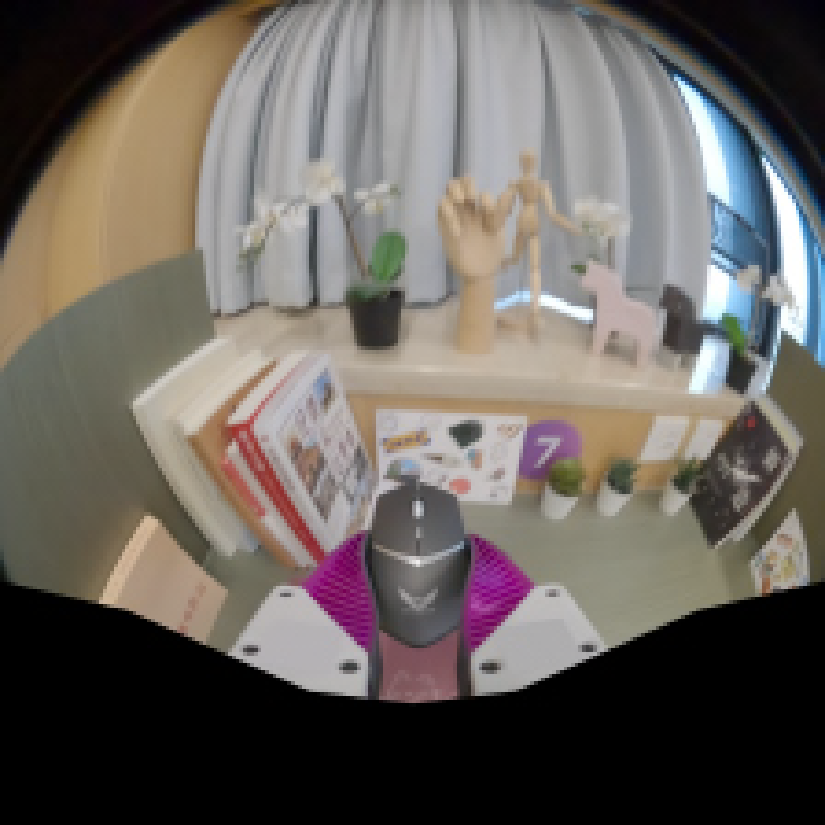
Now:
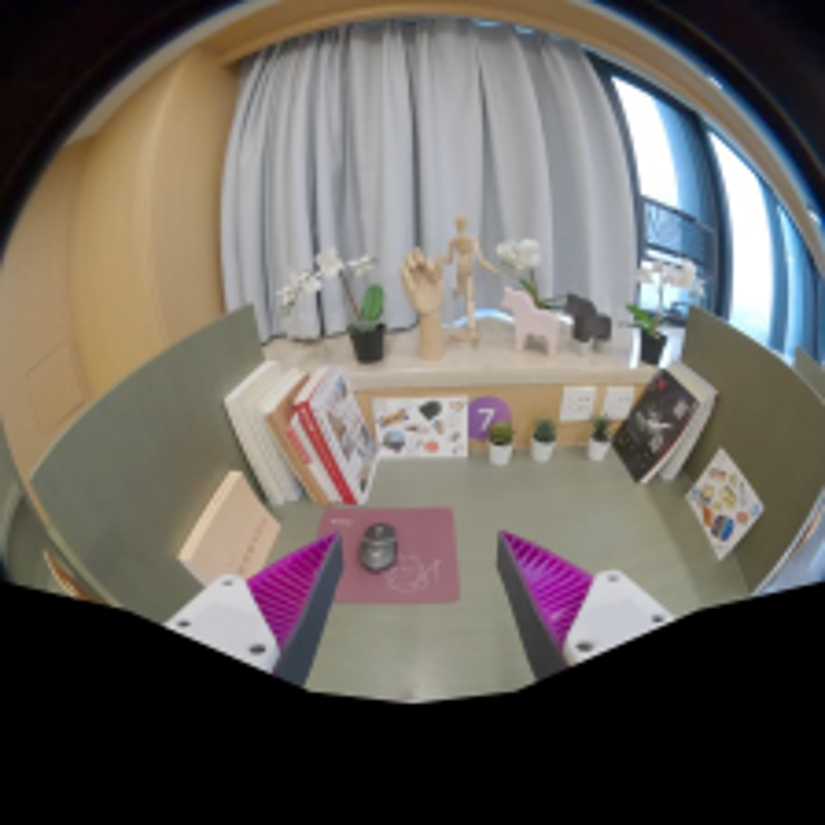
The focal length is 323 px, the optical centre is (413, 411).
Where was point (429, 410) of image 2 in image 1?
[464, 433]
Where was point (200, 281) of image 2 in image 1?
[166, 231]
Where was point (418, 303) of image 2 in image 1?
[462, 261]
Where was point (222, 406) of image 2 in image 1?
[130, 415]
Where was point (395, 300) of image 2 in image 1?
[421, 261]
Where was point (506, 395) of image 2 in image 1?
[580, 421]
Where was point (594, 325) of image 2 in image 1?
[689, 333]
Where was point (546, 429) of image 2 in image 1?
[626, 472]
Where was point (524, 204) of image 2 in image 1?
[594, 167]
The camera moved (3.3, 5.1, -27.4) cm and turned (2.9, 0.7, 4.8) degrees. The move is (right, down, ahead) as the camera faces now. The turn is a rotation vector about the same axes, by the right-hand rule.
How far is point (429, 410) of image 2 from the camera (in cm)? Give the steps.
In image 1: (464, 433)
Lens distortion: small
Corrected for the turn = (464, 433) rotated by (-2.9, -0.7, -4.8) degrees = (463, 445)
Disparity in y = 445 - 410 = 35 px
Pixels from centre = 445 - 411 = 34 px
Depth = (focal length · move down - pixels from centre · move ahead) / disparity = (323 · 5.1 - 34 · (-27.4)) / 35 = (1647.3 - (-931.6)) / 35 = 2578.9 / 35 = 73.7 cm
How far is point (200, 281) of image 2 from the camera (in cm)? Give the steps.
In image 1: (166, 231)
Lens distortion: too large to triangulate
Estimated depth ≈ 77.2 cm
